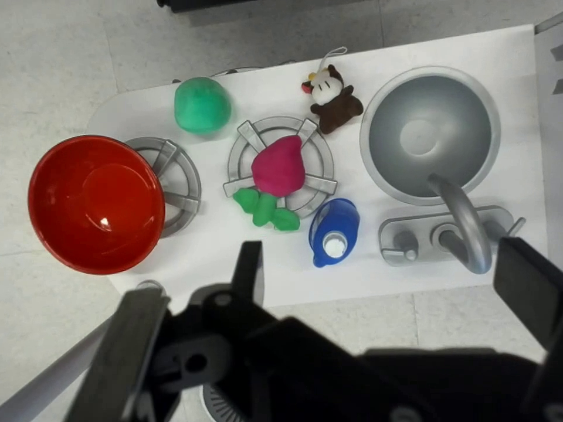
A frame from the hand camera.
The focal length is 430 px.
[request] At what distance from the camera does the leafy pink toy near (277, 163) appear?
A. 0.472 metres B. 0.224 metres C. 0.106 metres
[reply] A. 0.472 metres
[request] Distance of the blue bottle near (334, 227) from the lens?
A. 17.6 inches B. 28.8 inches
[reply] A. 17.6 inches
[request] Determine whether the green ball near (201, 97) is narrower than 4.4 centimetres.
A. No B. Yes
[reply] A. No
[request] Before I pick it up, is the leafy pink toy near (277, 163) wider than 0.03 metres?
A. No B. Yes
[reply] B. Yes
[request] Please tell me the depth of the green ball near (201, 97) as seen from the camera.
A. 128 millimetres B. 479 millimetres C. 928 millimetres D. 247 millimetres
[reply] B. 479 millimetres
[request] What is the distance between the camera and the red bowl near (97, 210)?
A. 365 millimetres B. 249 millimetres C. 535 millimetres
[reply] C. 535 millimetres
